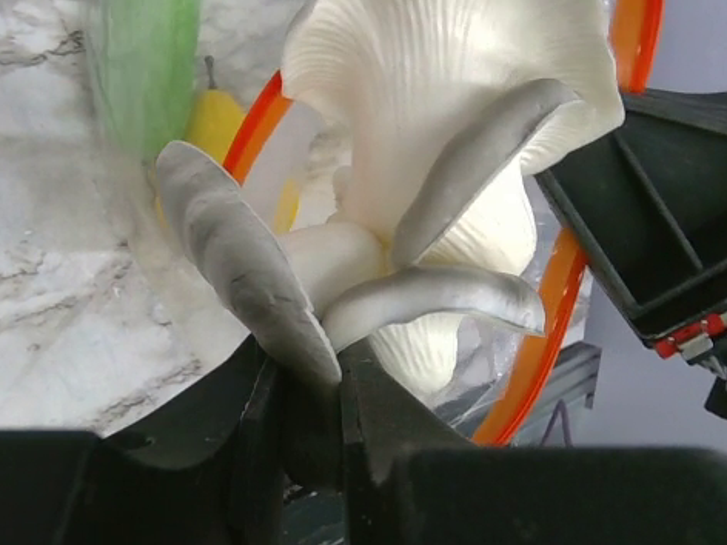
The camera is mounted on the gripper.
<question>Is the spot at pixel (512, 464) or is the spot at pixel (128, 407) the farther one from the camera? Tell me briefly.</question>
<answer>The spot at pixel (128, 407), I'd say.</answer>
<question>The spot at pixel (601, 300) is how far from the camera (mm)? Tell me briefly.</question>
<answer>Maybe 816 millimeters.</answer>
<question>Estimate the camera's range to the spot at pixel (683, 137). Report lengths in mm. Answer in a sentence.</question>
<answer>The camera is 174 millimeters from the spot at pixel (683, 137).</answer>
<question>Is the spot at pixel (213, 333) or the spot at pixel (681, 284) the nearer one? Answer in a sentence.</question>
<answer>It's the spot at pixel (681, 284).</answer>
<question>How distant is the spot at pixel (213, 333) from the spot at pixel (601, 300) (mm)? Tell me briefly.</question>
<answer>Estimated: 593 millimeters.</answer>
<question>Calculate the distance from the spot at pixel (128, 407) to the spot at pixel (683, 137). Report lengths in mm. Tell me briefly.</question>
<answer>Looks like 321 millimeters.</answer>
<question>Range to the spot at pixel (635, 240) (mm)? Tell me briefly.</question>
<answer>Around 184 millimeters.</answer>
